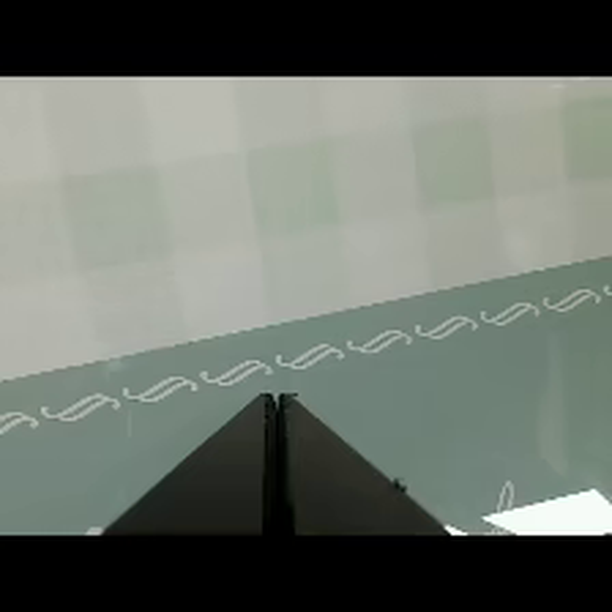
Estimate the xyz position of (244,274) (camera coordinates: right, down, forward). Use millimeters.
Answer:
(-18, -19, 296)

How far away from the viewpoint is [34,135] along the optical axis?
267mm

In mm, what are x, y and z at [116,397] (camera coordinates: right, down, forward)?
(-75, 36, 290)

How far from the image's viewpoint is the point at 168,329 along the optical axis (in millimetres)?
292

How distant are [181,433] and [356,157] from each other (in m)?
0.149

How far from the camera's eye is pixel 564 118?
32.1 cm

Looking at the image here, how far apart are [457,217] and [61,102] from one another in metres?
0.185

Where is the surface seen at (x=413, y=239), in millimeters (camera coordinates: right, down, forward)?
(61, -37, 313)

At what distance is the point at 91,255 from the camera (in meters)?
0.280

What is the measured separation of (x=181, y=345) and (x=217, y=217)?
0.059 m

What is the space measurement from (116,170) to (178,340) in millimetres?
78

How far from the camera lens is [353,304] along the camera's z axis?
0.311m

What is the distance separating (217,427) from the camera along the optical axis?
11.92 inches

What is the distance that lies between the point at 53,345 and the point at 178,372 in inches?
2.17

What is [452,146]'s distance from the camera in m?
0.310

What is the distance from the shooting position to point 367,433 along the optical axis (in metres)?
0.321

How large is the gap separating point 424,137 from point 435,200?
3.0 cm

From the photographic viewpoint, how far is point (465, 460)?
335mm
